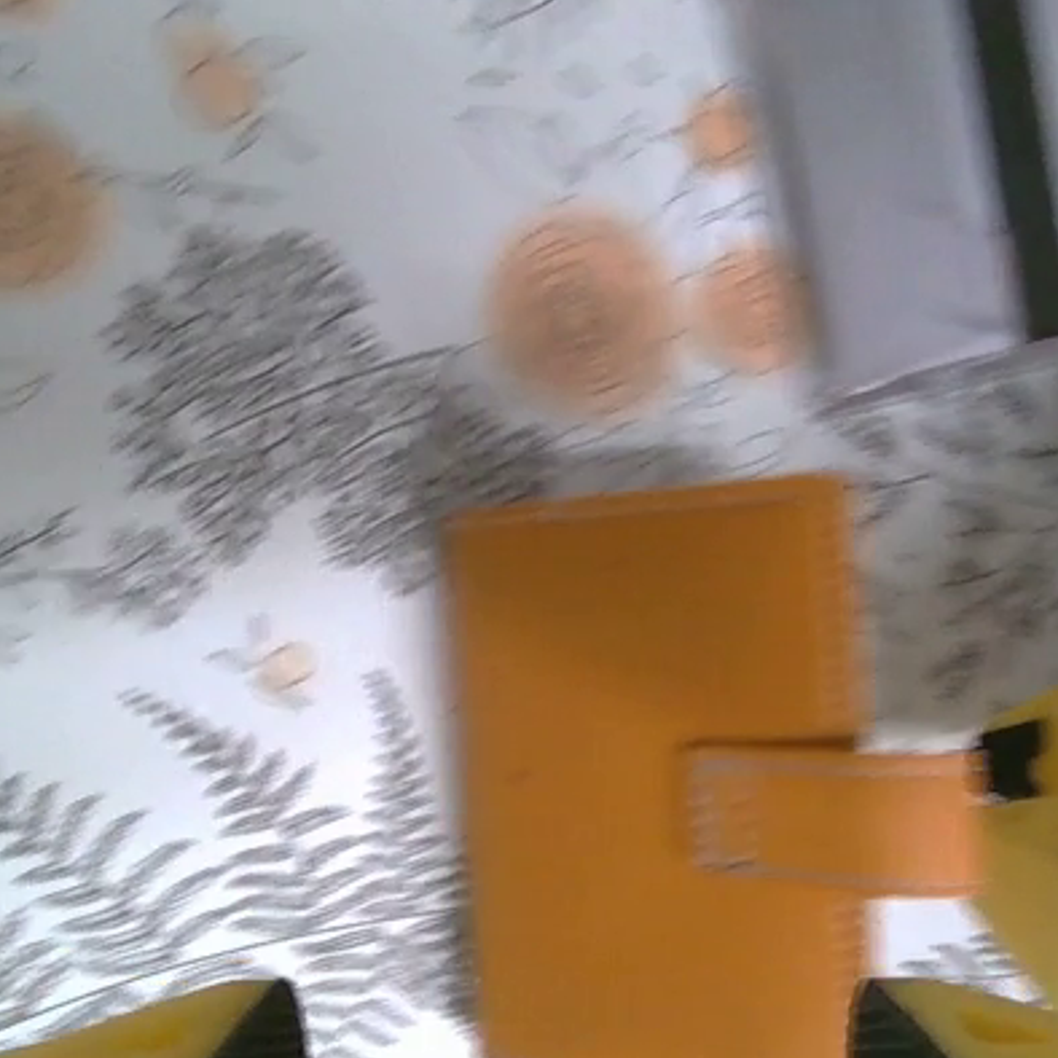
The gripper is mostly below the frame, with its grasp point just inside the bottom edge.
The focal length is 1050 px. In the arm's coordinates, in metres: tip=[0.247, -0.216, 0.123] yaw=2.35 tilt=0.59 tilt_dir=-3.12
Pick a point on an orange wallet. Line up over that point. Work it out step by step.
Orange wallet: pixel (656, 656)
Where the gripper would land: (325, 812)
Gap right in the image ≈ 0.046 m
Gap up in the image ≈ 0.029 m
Image right, in the arm's axes = (cos(yaw), sin(yaw)) = (cos(2.35), sin(2.35)) = (-0.703, 0.711)
Image up, in the arm's axes = (-sin(yaw), cos(yaw)) = (-0.711, -0.703)
Move = gap right · image right + gap up · image up = 0.046 · (-0.703, 0.711) + 0.029 · (-0.711, -0.703) = (-0.053, 0.012) m
Target = tip + move = (0.247, -0.216) + (-0.053, 0.012) = (0.194, -0.204) m
Distance to move = √((-0.053)² + 0.012²) = 0.054 m
Lined up before moving (within 0.02 m)? 0.054 ≥ 0.02, so no
